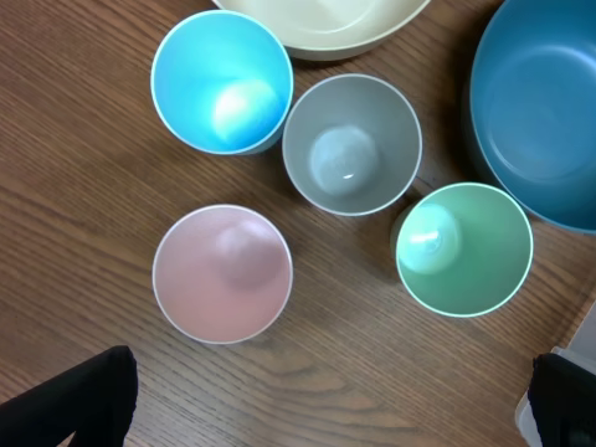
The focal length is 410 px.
> If the image were cropped to keep only x < width / 2, would the green cup at 461,237 be cut out?
Yes.
> If this photo were rotated 90 degrees clockwise, would the green cup at 461,237 be below or above the pink cup at 224,272?
Below.
